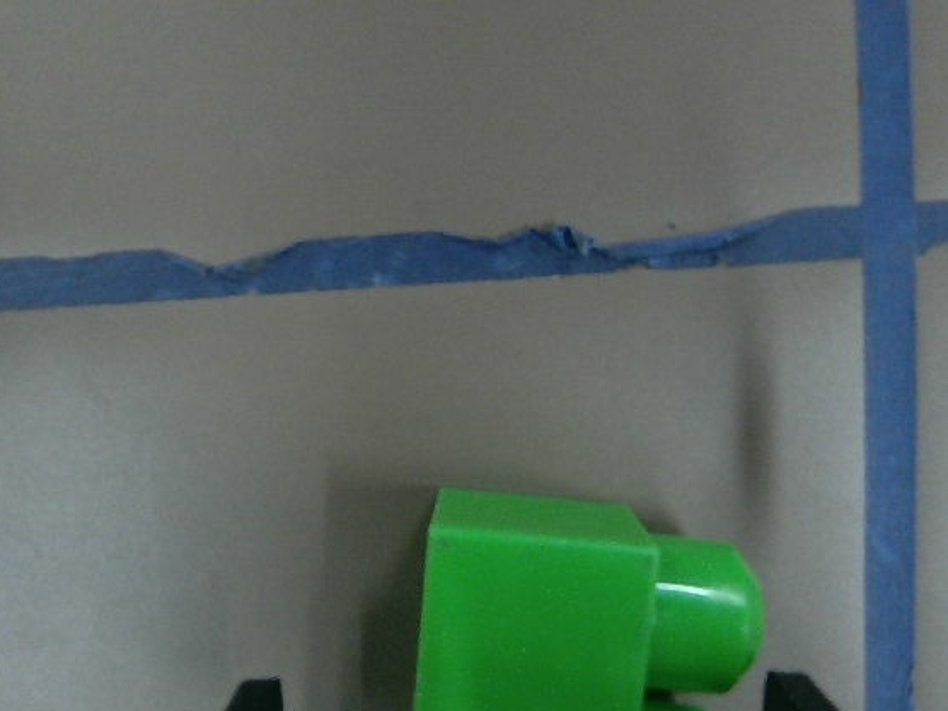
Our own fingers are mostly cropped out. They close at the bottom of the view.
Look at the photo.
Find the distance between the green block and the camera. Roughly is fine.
About 126 mm
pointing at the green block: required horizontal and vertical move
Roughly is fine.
4 mm to the right; 29 mm up
